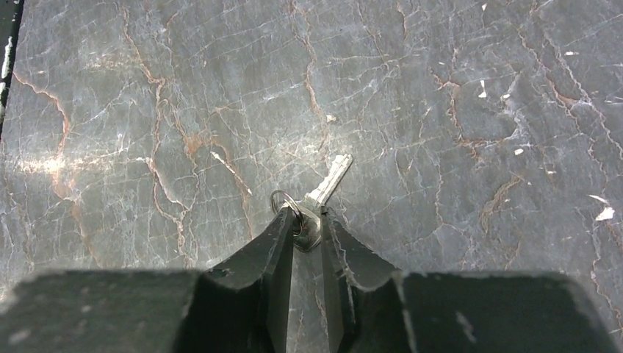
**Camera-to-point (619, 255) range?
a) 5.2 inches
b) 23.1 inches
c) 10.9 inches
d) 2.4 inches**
a

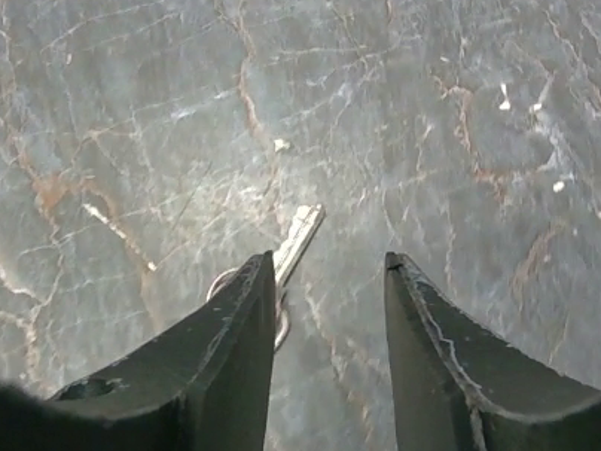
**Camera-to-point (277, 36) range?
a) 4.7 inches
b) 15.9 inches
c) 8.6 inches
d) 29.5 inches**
c

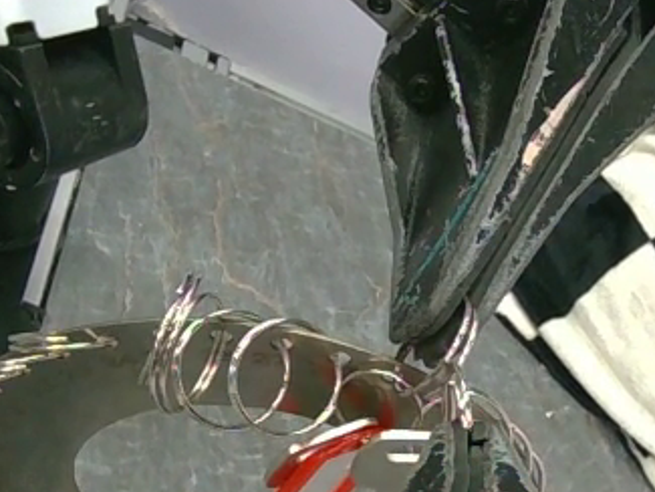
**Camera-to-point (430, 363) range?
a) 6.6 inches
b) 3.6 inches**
a

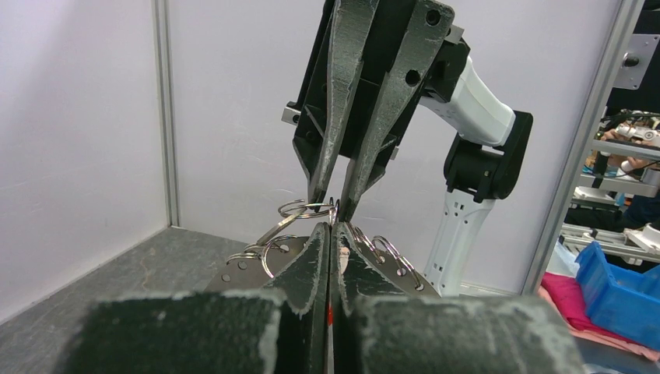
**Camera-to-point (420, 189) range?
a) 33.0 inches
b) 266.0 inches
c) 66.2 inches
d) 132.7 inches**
a

